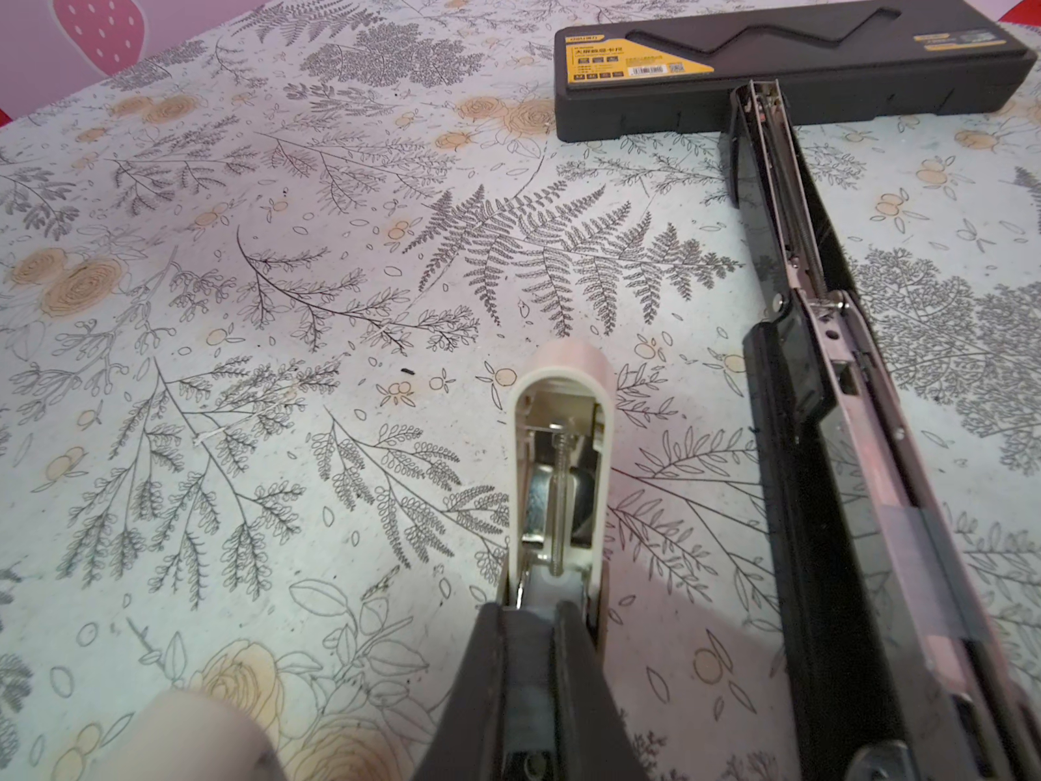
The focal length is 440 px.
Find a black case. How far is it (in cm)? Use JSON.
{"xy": [861, 60], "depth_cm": 23.3}
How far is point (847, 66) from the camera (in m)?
0.231
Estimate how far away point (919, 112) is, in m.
0.246
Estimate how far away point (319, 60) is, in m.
0.357
